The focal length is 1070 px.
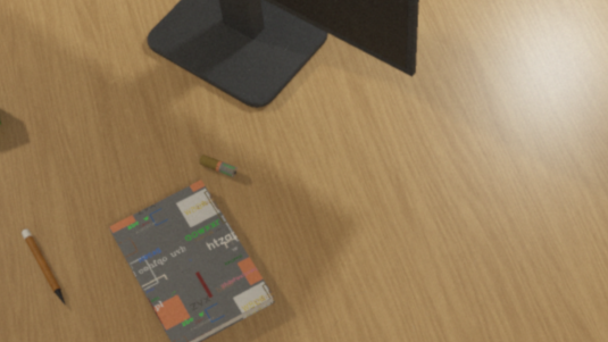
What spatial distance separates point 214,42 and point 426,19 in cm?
29.9

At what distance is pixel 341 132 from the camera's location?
1.43m

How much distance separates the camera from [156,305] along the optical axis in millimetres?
1286

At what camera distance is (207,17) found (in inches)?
60.42

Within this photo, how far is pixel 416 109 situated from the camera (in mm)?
1437

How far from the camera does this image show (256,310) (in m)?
1.29

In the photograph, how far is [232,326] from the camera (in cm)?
128.2

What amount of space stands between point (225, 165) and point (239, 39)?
21.4 centimetres

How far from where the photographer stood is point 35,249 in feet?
4.41

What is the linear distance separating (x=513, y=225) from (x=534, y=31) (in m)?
0.31

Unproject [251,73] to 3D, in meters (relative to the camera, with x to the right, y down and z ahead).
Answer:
(-0.072, -0.134, 1.475)

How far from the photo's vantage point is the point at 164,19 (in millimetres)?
1538

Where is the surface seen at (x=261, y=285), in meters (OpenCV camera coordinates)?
(-0.051, 0.139, 1.291)

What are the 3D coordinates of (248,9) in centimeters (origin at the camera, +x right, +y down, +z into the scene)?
(-7.6, -21.8, 145.4)

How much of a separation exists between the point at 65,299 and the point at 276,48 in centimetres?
45.8

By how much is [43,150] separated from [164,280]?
0.920ft

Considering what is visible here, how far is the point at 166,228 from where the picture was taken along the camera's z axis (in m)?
1.34
